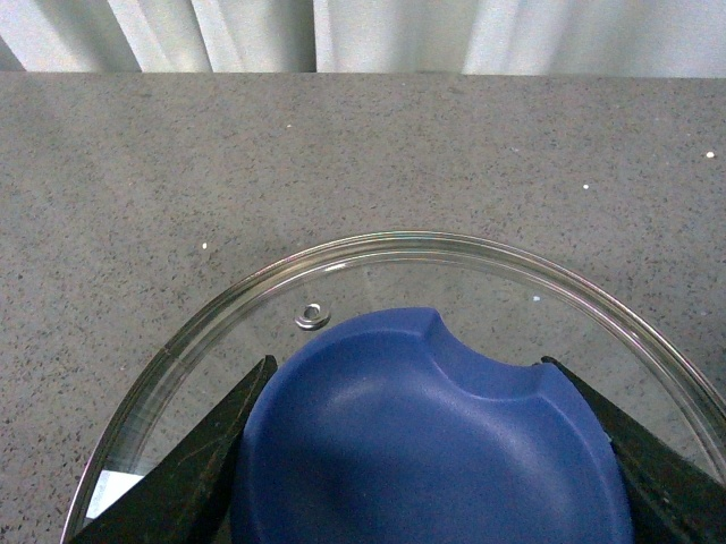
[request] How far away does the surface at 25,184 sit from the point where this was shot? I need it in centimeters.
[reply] 34.4 centimeters or so.
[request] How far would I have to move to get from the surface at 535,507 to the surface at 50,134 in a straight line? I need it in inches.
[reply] About 18.0 inches apart.
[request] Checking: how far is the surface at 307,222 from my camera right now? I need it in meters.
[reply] Maybe 0.295 meters.
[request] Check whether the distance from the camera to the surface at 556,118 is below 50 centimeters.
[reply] Yes.
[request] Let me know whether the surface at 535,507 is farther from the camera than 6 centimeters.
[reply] Yes.
